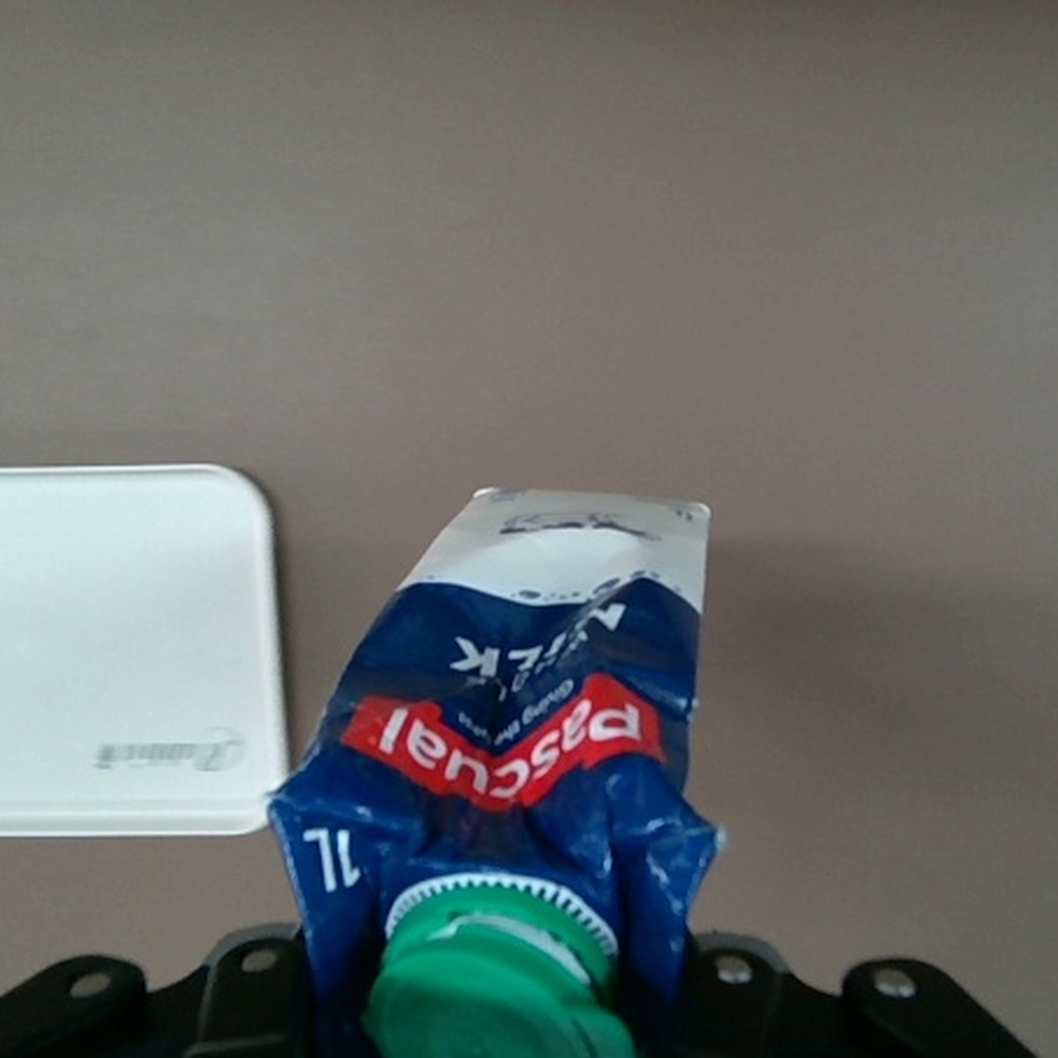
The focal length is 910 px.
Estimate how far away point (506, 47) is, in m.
0.474
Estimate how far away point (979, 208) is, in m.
0.484
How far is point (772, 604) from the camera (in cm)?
52.1
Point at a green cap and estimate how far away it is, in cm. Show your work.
Pixel: (485, 1014)
Edge pixels: (371, 998), (607, 998)
Span in pixels = 607 - 371 = 236 px
Real span ≈ 2.7 cm
Distance from the camera = focal length * real span / span in pixels = 910 * 2.7 / 236 = 10.4 cm
